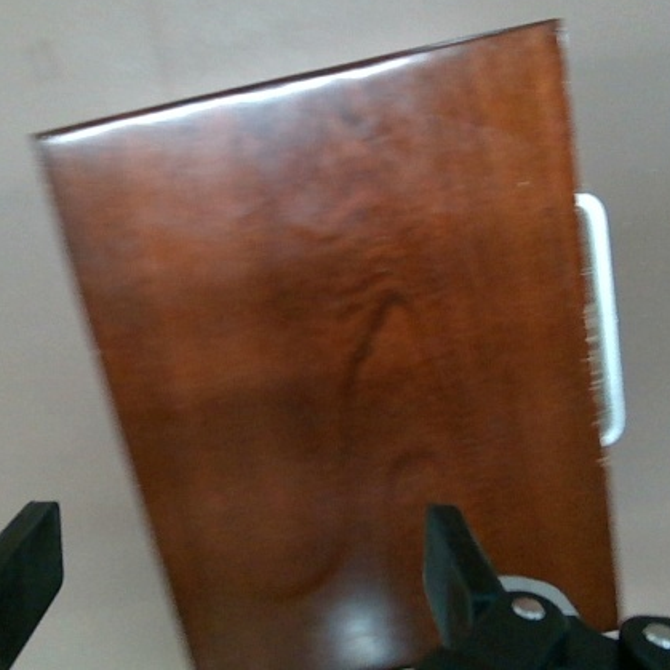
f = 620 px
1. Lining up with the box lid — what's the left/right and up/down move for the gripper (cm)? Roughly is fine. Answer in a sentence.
Translate 5 cm to the right and 1 cm up.
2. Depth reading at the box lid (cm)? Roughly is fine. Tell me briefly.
Estimated at 32 cm.
